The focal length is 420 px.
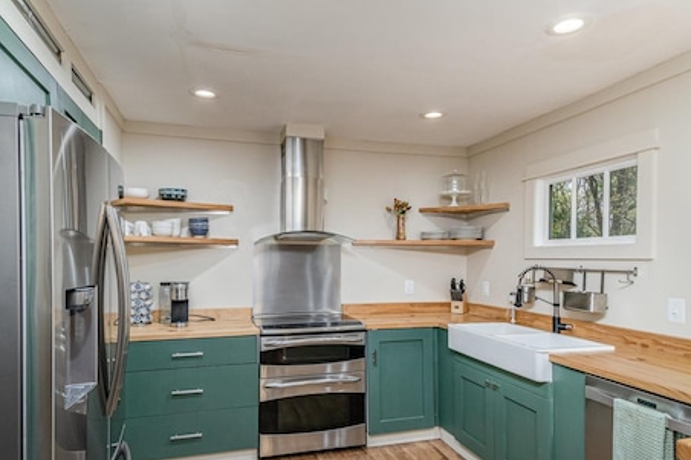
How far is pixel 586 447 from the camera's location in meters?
1.87

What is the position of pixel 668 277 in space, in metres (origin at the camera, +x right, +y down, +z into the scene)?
(1.63, 0.24, 2.14)

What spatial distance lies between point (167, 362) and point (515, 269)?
2.55 m

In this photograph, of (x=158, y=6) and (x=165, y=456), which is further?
(x=165, y=456)

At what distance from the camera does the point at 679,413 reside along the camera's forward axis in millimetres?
1520

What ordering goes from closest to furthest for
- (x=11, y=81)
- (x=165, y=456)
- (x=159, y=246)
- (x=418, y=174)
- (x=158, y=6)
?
(x=11, y=81) → (x=158, y=6) → (x=165, y=456) → (x=159, y=246) → (x=418, y=174)

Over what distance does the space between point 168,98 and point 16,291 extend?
79.2 inches

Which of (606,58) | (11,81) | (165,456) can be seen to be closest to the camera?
(11,81)

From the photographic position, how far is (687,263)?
2066 mm

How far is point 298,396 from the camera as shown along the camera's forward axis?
111 inches

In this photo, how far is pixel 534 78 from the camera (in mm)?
2393

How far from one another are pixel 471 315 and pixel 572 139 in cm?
161

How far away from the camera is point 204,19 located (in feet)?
5.90

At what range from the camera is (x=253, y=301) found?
336cm

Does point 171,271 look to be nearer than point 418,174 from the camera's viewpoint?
Yes

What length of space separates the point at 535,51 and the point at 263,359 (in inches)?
92.2

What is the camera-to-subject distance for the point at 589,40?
1.98m

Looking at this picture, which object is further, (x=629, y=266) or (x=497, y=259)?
(x=497, y=259)

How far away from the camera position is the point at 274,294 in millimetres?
3423

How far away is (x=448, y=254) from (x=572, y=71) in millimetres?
1917

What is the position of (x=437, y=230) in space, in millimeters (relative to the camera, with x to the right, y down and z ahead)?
(829, 11, 3829)

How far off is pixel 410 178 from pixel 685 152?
2.03 meters

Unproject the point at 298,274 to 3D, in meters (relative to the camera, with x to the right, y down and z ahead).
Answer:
(-0.39, 0.37, 3.48)
